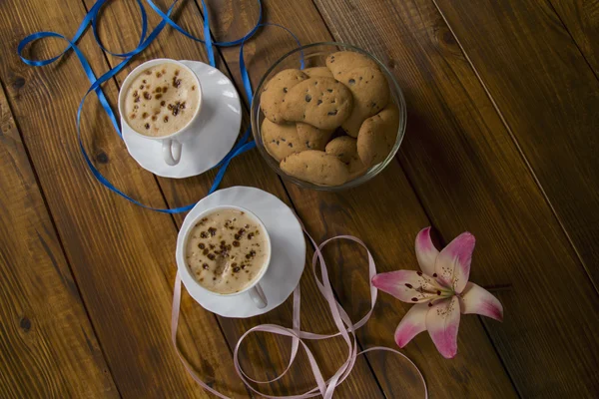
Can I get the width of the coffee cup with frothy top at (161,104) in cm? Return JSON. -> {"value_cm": 8.9}
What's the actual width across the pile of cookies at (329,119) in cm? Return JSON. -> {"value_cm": 13.3}
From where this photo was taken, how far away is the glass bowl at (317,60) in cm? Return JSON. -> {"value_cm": 85.1}
